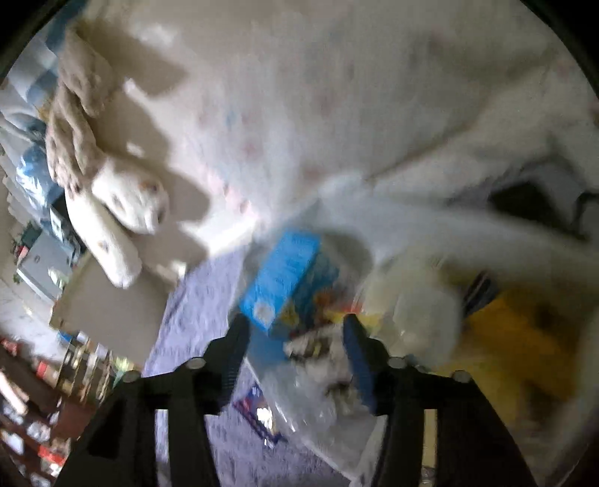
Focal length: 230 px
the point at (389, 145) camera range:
199 millimetres
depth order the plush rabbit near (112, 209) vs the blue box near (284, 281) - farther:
the plush rabbit
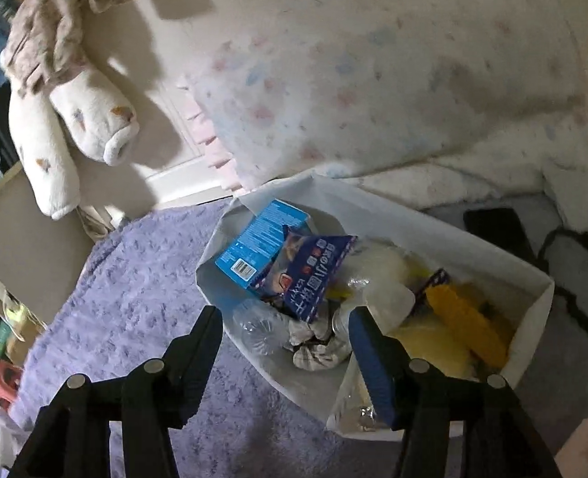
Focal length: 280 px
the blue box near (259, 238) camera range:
274 millimetres
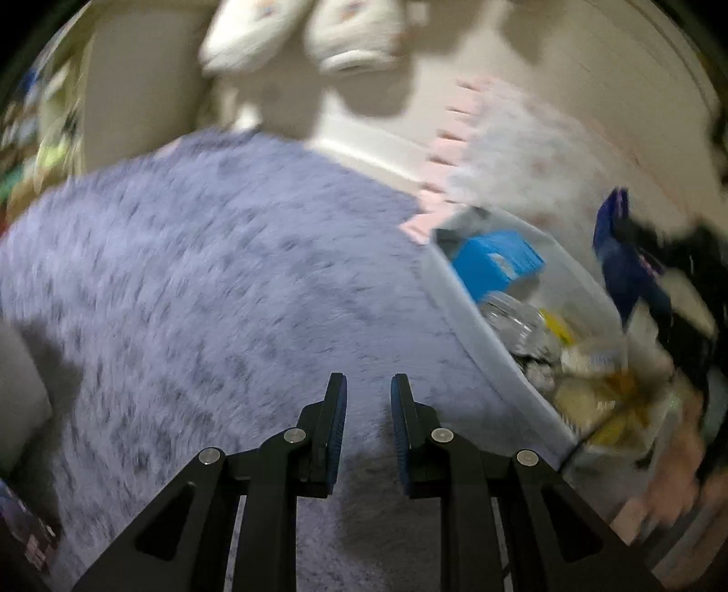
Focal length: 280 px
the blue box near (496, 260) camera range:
234 millimetres
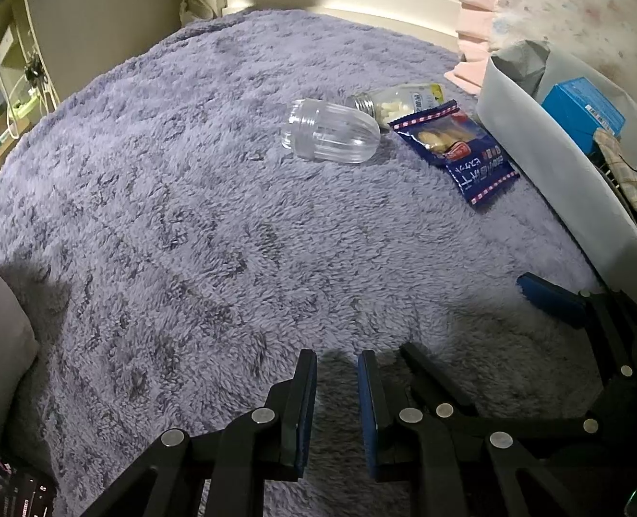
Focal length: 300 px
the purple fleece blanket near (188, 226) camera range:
165 millimetres
